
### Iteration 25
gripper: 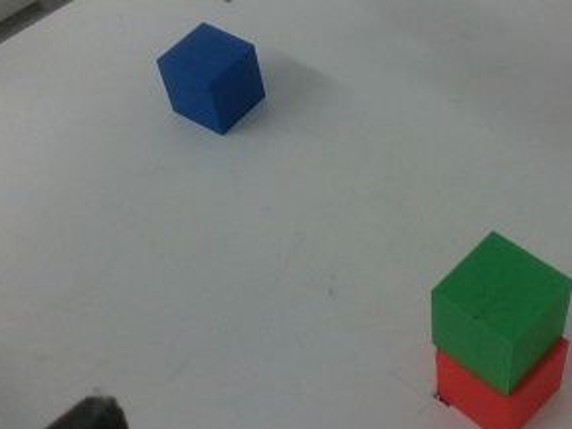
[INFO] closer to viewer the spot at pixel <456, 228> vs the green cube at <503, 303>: The green cube at <503, 303>.
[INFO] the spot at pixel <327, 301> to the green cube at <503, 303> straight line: 16.4 cm.
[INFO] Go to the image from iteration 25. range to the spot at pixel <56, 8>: 84.6 cm.
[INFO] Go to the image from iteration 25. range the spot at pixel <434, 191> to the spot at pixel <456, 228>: 3.5 cm.

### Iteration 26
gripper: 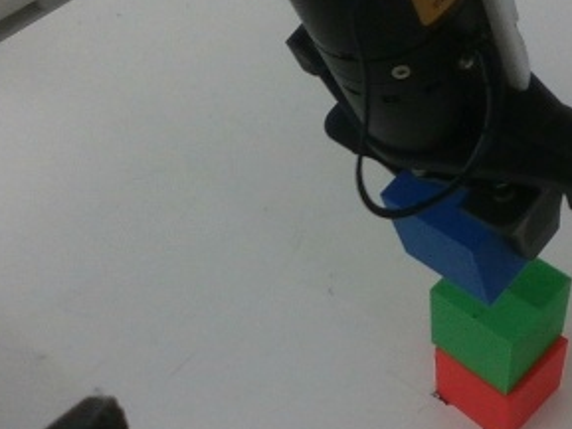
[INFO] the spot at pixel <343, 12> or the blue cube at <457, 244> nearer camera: The spot at pixel <343, 12>.
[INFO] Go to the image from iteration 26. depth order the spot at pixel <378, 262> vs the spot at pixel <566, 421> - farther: The spot at pixel <378, 262>.
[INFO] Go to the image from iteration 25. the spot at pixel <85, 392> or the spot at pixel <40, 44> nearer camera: The spot at pixel <85, 392>.
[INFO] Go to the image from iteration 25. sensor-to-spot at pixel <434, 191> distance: 60.0 cm.
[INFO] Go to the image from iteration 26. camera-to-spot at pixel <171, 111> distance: 68.0 cm.
